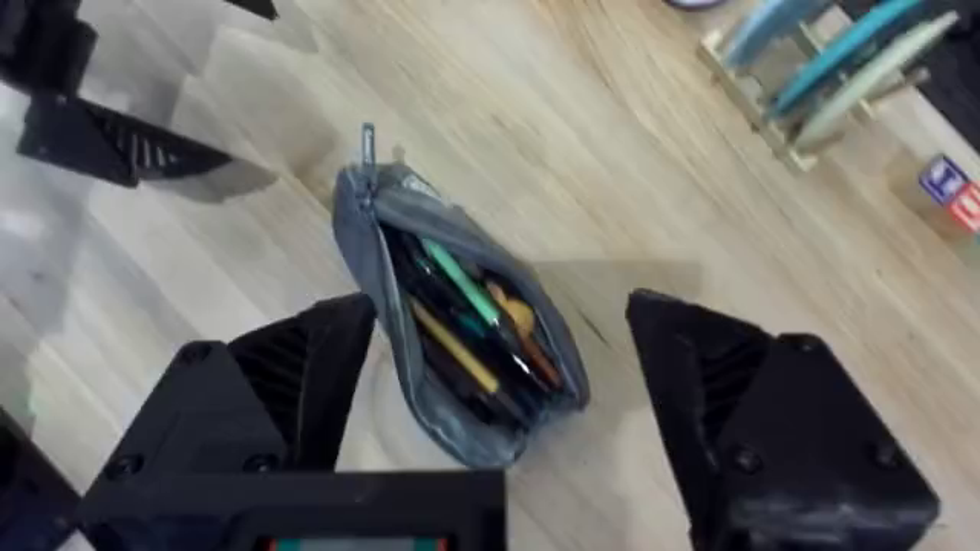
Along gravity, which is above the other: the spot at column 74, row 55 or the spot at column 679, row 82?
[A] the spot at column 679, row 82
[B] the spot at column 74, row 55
[B]

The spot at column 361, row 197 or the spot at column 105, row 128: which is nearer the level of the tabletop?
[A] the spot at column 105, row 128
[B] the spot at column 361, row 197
[B]

